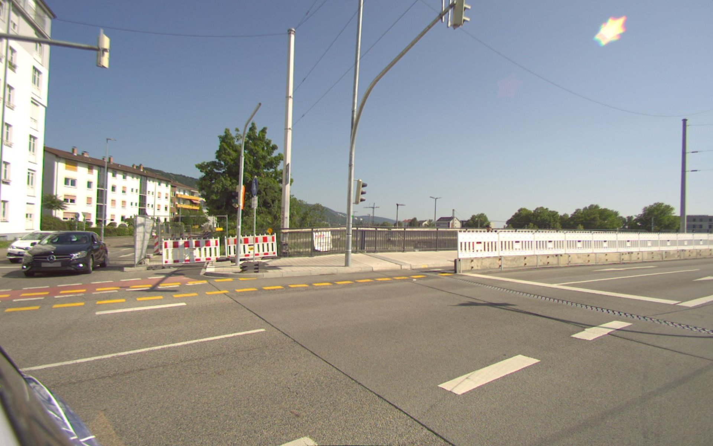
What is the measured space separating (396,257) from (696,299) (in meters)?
10.8

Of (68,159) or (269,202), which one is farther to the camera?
(68,159)

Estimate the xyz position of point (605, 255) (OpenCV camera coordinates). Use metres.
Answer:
(12.13, 1.54, 17.67)

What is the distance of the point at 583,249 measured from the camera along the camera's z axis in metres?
17.0

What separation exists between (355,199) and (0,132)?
29280 millimetres

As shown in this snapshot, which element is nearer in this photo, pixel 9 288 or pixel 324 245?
pixel 9 288

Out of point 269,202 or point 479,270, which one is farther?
point 269,202

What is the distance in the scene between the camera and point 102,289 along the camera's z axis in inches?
374

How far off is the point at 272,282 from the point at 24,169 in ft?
104

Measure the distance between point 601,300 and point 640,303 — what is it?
68 centimetres

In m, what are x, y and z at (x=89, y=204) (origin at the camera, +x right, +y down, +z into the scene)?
(-48.27, -3.14, 68.34)

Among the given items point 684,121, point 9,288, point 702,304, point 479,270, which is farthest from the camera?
point 684,121

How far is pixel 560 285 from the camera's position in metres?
10.5

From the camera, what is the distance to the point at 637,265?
17616 millimetres

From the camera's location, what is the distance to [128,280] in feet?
36.7

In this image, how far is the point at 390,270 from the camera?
13.9 m

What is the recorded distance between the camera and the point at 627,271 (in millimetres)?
14657

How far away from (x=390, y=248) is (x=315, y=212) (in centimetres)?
872

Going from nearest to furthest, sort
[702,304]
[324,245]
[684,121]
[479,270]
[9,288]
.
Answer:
[702,304]
[9,288]
[479,270]
[324,245]
[684,121]

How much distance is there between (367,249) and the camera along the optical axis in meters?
19.8

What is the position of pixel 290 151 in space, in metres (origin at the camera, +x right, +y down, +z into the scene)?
(-2.93, -3.30, 17.84)

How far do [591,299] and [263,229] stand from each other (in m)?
18.8

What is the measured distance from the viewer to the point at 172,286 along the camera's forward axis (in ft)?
32.9
